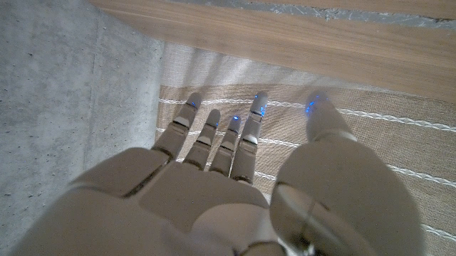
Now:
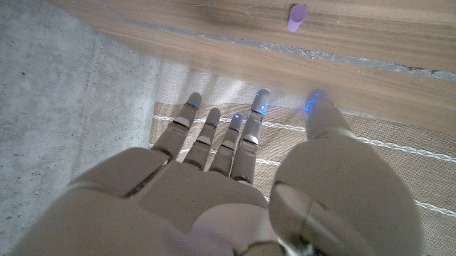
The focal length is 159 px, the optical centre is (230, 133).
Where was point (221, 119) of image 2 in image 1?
[227, 101]
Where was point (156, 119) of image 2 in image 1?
[162, 103]
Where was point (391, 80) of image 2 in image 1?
[413, 40]
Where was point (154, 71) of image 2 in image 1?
[158, 54]
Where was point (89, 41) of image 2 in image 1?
[92, 21]
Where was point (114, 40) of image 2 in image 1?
[116, 20]
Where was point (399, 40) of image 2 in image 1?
out of view
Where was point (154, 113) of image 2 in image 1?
[160, 97]
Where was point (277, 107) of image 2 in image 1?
[285, 85]
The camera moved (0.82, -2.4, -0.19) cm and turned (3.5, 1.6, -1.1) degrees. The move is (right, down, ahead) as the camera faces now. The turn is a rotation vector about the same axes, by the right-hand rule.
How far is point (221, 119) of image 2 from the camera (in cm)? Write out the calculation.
In image 1: (227, 101)
Lens distortion: small
Without the rotation = (227, 101) rotated by (-3.5, -1.6, 1.1) degrees = (223, 111)
Disparity in y = 111 − 119 = -8 px, too small to triangulate
Depth ≈ 52.8 cm
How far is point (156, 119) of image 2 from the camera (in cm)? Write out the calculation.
In image 1: (162, 103)
Lens distortion: small
Without the rotation = (162, 103) rotated by (-3.5, -1.6, 1.1) degrees = (158, 111)
Disparity in y = 111 − 119 = -8 px, too small to triangulate
Depth ≈ 57.8 cm
